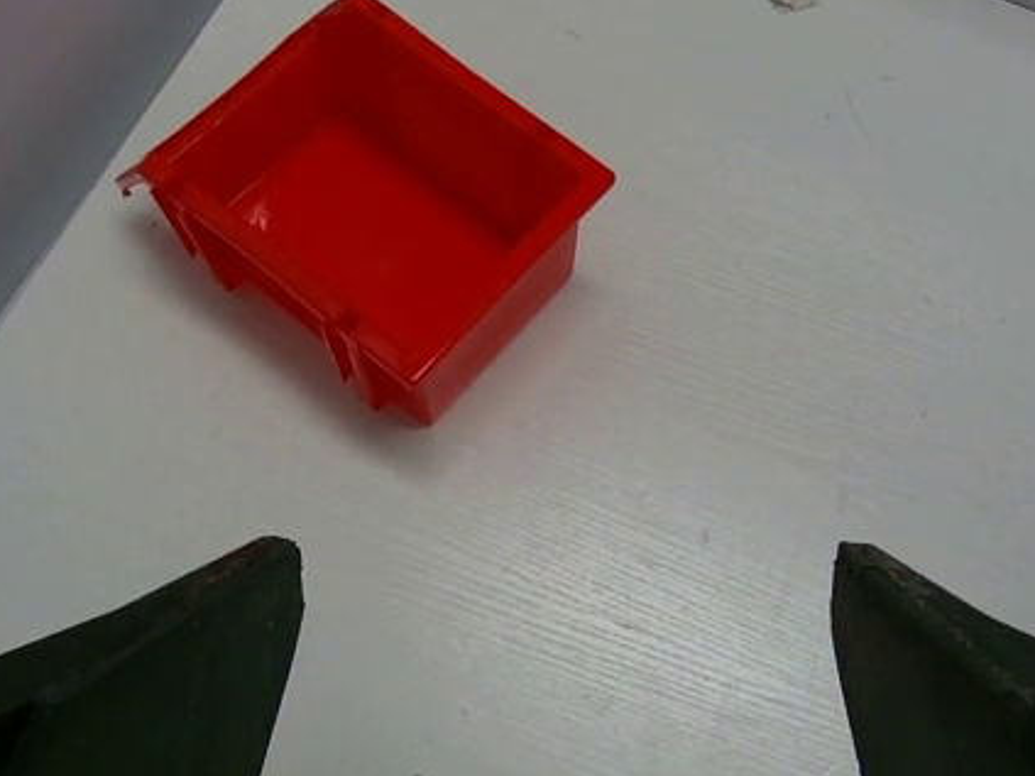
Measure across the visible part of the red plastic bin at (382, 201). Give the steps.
True span ~ 16.5 cm
Edge pixels: (238, 81), (528, 318)
Apparent span = sqrt((528 - 238)**2 + (318 - 81)**2) = 375 px
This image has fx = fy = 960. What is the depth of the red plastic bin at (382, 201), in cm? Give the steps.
Depth = focal length * true span / apparent span = 960 * 16.5 / 375 = 42.2 cm
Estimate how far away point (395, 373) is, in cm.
34.6
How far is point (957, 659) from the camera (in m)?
0.096
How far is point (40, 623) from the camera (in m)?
0.380
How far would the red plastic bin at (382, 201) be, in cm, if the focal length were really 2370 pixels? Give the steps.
Depth = focal length * true span / apparent span = 2370 * 16.5 / 375 = 104.3 cm
